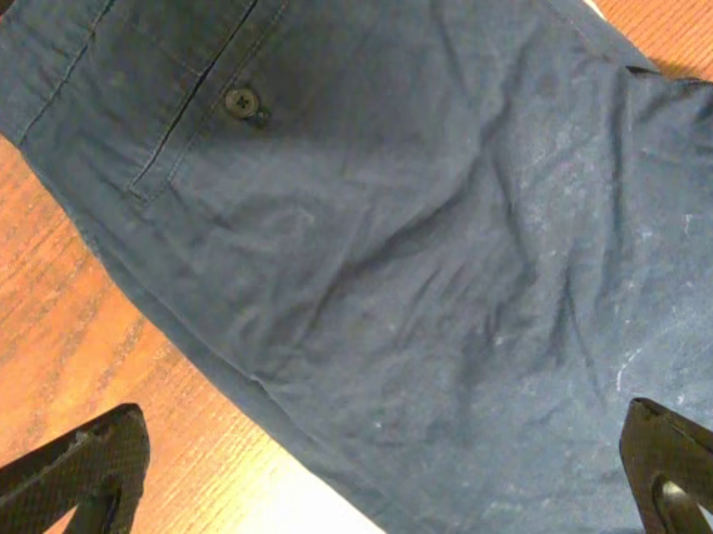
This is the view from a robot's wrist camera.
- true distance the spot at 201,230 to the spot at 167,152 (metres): 0.042
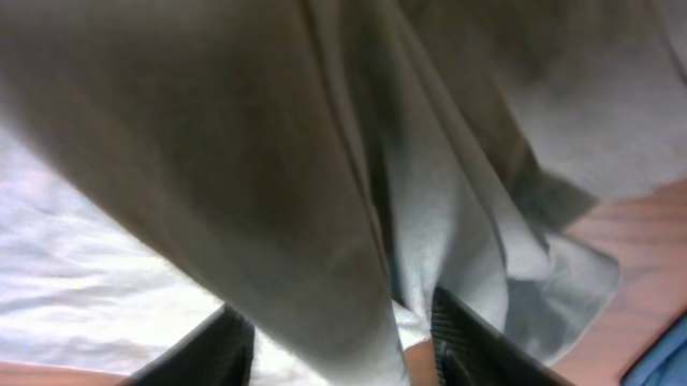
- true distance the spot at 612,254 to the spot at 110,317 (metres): 0.235
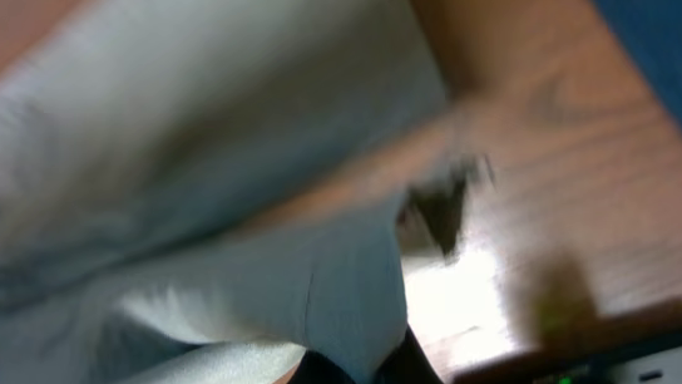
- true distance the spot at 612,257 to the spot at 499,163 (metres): 0.108
